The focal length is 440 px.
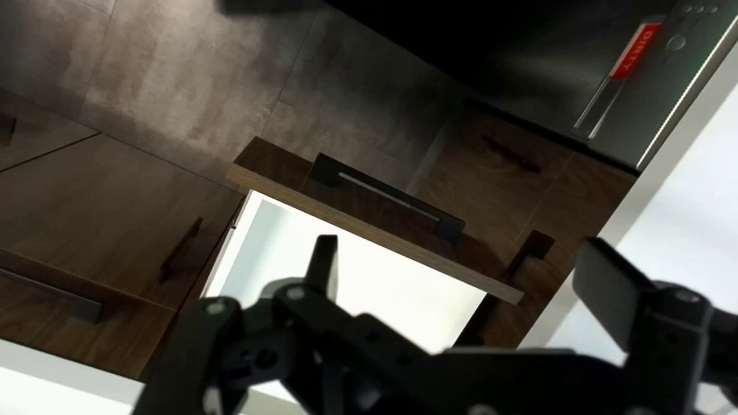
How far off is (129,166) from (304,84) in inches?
19.47

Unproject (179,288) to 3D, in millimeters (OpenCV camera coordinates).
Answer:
(-317, 136, 745)

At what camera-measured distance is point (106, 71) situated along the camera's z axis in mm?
1187

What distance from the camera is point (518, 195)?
0.745m

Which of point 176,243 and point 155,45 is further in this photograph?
point 155,45

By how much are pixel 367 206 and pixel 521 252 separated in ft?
0.875

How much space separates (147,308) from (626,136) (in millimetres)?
700

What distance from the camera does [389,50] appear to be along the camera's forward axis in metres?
1.212

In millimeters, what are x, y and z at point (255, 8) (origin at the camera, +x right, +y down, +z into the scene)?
(-295, -519, 1155)

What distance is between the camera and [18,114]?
1.034 metres

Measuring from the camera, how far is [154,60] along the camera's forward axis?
3.889ft

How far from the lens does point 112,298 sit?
2.144 ft

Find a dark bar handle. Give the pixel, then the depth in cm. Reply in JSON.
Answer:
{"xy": [388, 196], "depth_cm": 62.8}

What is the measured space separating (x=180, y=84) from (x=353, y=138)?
496 mm

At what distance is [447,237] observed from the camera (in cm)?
59.1

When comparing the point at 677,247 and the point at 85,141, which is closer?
the point at 677,247

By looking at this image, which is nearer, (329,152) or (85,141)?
(85,141)

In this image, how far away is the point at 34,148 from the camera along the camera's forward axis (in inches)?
36.68
